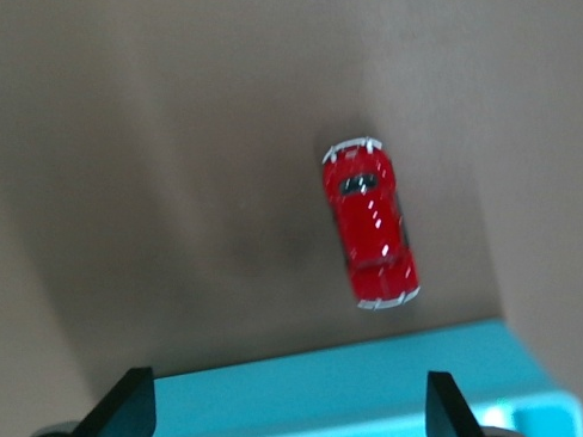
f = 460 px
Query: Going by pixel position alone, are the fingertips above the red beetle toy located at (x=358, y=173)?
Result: No.
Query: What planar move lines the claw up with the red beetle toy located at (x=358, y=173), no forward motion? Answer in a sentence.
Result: To face the red beetle toy head-on, the hand should translate 1.3 inches right and 2.8 inches up.
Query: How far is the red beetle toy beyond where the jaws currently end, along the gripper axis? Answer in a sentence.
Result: Along the tool axis, the red beetle toy sits beyond the tool tip by 5.1 inches.
